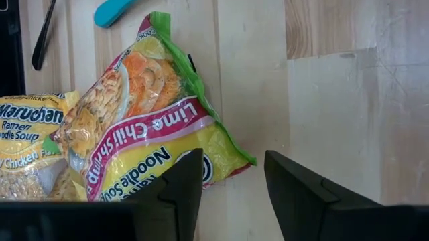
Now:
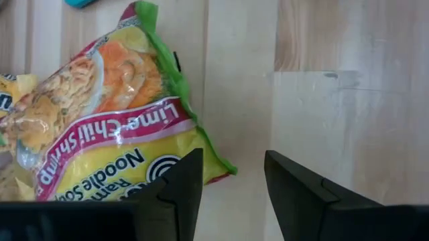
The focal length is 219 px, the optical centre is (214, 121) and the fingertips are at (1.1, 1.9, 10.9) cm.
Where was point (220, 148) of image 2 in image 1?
[241, 140]
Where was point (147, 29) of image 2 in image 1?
[162, 37]
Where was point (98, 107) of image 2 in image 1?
[126, 113]
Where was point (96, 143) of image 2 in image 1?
[128, 145]
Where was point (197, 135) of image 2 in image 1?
[216, 130]
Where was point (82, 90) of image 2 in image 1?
[113, 99]
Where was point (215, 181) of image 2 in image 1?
[238, 173]
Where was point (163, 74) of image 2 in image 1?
[181, 76]
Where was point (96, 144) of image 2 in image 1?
[128, 145]
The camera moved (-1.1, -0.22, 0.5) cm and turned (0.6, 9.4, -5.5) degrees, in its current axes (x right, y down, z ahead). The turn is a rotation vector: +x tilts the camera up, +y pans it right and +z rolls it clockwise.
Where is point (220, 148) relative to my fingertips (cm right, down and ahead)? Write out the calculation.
Same point in image 1: (241, 140)
Lens distortion: small
With the camera's turn undone = (241, 140) rotated by (-0.6, -9.4, 5.5) degrees = (203, 143)
Disparity in x = 203 - 220 = -17 px
Pixels from centre = 203 - 214 = -11 px
Depth = (focal length * move right - pixels from centre * move ahead) / disparity = (219 * (-1.1) - (-11) * 0.5) / (-17) = (-240.9 - (-5.5)) / (-17) = -235.4 / (-17) = 13.8 cm
Right of the camera = (x - centre x) * depth / focal length = (220 - 214) * 13.8 / 219 = 0.4 cm
Down from the camera = (y - centre y) * depth / focal length = (148 - 121) * 13.8 / 219 = 1.7 cm
Offset = (right, down, depth) - fingertips = (0.4, 1.7, 13.8) - (1.1, 1.9, 10.9) = (-0.7, -0.2, 2.9) cm
Between the fingers? no
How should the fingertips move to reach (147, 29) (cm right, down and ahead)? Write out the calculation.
Same point in image 1: (162, 37)
Lens distortion: small
With the camera's turn undone = (162, 37) rotated by (-0.6, -9.4, 5.5) degrees = (131, 29)
Disparity in x = 131 - 147 = -16 px
Pixels from centre = 131 - 214 = -83 px
Depth = (focal length * move right - pixels from centre * move ahead) / disparity = (219 * (-1.1) - (-83) * 0.5) / (-16) = (-240.9 - (-41.5)) / (-16) = -199.4 / (-16) = 12.5 cm
Right of the camera = (x - centre x) * depth / focal length = (147 - 214) * 12.5 / 219 = -3.8 cm
Down from the camera = (y - centre y) * depth / focal length = (29 - 121) * 12.5 / 219 = -5.3 cm
Offset = (right, down, depth) - fingertips = (-3.8, -5.3, 12.5) - (1.1, 1.9, 10.9) = (-4.9, -7.2, 1.6) cm
Between the fingers? no
